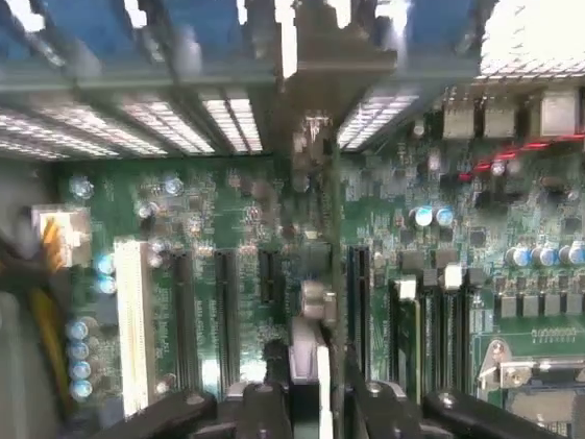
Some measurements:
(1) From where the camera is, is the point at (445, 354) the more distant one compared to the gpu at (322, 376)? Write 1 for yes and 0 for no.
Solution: 1
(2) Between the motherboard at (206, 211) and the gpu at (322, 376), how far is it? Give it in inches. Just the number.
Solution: 3.9
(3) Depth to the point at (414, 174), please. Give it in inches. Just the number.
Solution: 7.5
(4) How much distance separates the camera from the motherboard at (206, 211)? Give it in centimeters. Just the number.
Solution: 18.8
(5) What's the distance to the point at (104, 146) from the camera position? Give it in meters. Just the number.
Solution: 0.152
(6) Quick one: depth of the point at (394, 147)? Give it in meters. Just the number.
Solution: 0.191
